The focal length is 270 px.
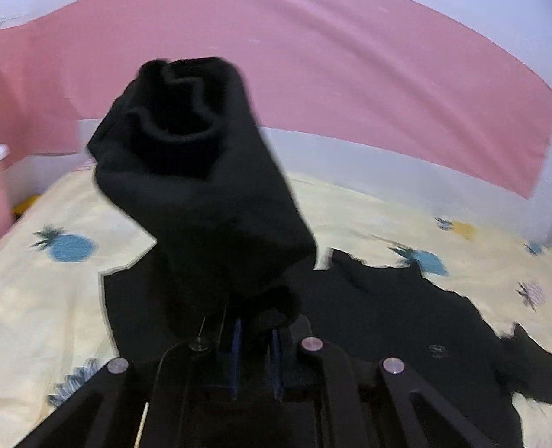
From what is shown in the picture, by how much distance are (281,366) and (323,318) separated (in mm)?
316

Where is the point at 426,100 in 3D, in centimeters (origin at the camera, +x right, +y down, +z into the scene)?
(42.3, -33.6, 59.6)

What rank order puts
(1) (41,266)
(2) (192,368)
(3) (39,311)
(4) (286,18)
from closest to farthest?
(2) (192,368) < (3) (39,311) < (1) (41,266) < (4) (286,18)

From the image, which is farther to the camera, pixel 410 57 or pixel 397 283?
pixel 410 57

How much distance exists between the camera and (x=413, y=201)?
0.755 metres

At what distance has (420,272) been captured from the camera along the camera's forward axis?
465 millimetres

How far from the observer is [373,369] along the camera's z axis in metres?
0.068

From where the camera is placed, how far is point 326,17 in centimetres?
51.4

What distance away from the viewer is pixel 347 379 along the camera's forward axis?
0.060 meters

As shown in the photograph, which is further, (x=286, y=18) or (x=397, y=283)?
(x=286, y=18)

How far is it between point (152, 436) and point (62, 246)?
1.714 feet

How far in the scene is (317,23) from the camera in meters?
0.526

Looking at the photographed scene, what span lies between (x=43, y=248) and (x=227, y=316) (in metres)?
0.512

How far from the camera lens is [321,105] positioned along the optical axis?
2.107 feet

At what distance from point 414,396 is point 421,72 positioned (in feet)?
2.519

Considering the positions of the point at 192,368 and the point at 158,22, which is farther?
the point at 158,22

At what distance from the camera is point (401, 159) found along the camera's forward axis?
2.279 ft

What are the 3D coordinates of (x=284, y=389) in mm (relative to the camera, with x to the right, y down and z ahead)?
(3, 45, 63)

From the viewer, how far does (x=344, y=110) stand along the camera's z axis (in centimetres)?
64.3

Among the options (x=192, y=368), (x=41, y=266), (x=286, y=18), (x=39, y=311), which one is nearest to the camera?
(x=192, y=368)

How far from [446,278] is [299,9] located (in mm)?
750

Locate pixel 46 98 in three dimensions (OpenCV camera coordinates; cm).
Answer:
(-84.8, -47.6, 63.6)

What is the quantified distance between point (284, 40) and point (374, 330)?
66.2 centimetres
